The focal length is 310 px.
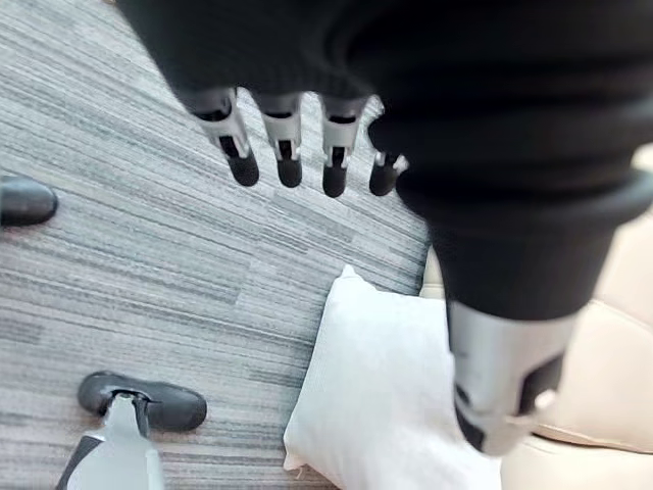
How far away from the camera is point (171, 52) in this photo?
0.069 metres

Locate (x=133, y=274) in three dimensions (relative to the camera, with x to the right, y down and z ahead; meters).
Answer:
(-0.289, 0.028, 0.443)

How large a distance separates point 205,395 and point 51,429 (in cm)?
18.6

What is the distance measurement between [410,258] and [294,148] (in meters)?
0.552

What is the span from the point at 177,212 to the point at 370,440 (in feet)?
1.449

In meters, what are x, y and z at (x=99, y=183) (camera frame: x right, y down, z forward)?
(-0.328, -0.099, 0.431)

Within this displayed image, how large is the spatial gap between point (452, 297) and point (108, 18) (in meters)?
0.623

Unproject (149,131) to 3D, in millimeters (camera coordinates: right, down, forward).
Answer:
(-276, -183, 460)

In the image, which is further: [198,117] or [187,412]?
[187,412]

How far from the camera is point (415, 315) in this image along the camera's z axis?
0.468 m

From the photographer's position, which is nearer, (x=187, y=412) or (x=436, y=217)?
(x=436, y=217)

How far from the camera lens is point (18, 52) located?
1.300ft

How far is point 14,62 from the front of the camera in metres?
0.394

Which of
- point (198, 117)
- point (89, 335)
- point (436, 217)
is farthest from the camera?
point (89, 335)

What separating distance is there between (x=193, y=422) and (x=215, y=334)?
127mm

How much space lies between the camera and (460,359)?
7.1cm

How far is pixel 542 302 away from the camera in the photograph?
5.5 cm

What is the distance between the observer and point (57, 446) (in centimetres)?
39.5

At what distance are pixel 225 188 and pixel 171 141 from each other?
0.332ft

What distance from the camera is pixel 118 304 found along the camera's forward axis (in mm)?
433

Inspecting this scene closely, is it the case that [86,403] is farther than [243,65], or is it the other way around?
[86,403]

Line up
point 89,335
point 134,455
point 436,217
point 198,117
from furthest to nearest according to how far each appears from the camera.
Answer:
point 89,335 → point 134,455 → point 198,117 → point 436,217

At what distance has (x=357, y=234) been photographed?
0.619 m
